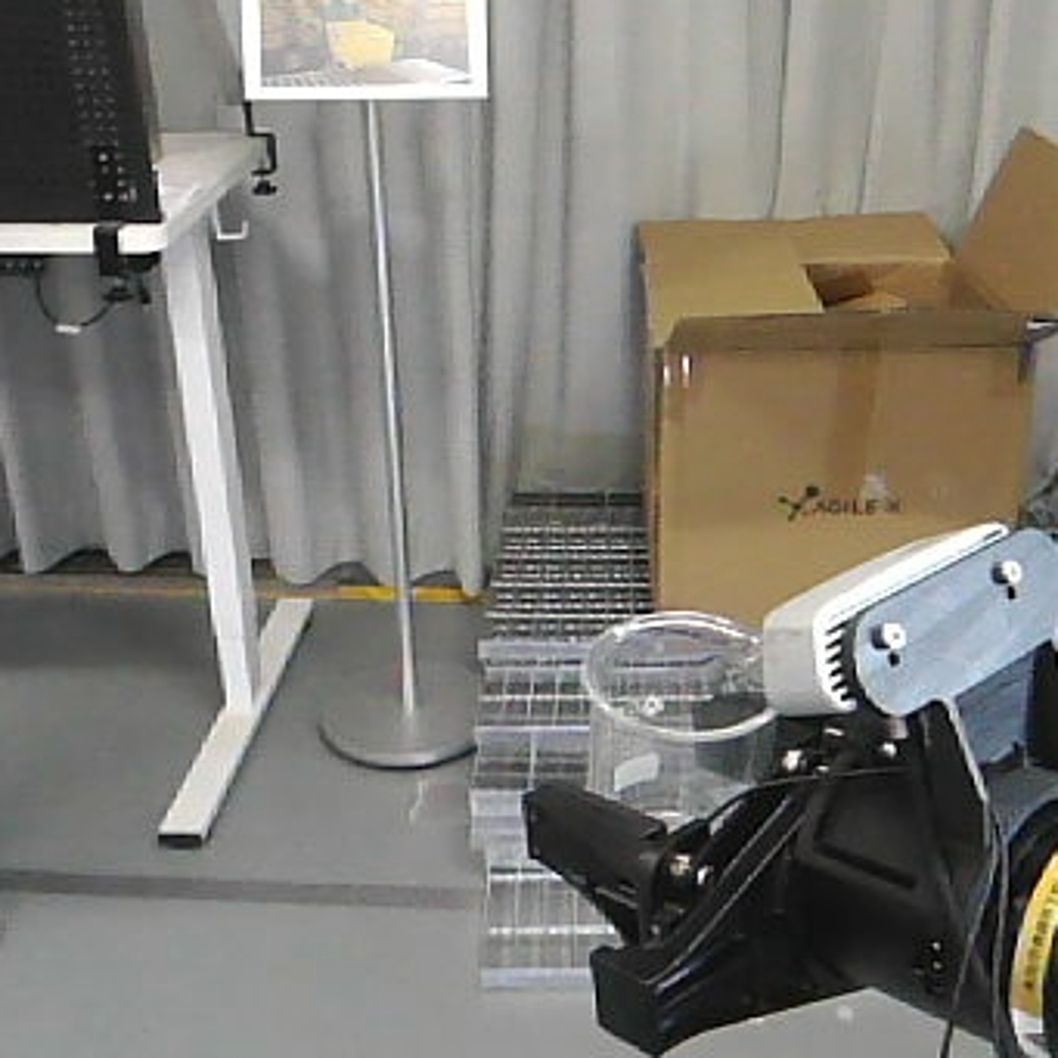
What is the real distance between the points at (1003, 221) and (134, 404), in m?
1.497
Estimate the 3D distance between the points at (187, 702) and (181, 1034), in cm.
81.7
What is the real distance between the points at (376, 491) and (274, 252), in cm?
46.6
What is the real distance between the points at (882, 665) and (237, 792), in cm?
201.2
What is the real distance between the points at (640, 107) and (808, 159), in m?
0.293
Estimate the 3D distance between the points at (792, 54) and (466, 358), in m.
0.726
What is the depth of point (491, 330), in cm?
260.4
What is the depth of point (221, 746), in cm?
230.0
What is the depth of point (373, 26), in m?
1.958
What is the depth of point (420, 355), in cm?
269.4
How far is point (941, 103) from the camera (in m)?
2.482
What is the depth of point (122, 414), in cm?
269.9
